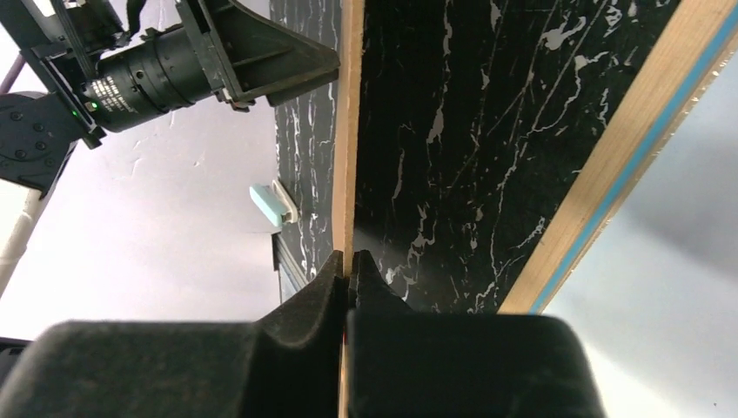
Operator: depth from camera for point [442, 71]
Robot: 24.7 cm
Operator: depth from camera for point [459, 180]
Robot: 25.5 cm
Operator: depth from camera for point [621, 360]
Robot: 17.7 cm
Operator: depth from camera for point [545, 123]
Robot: 19.0 cm
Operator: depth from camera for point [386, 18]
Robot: 28.8 cm
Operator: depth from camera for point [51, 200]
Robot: 52.4 cm
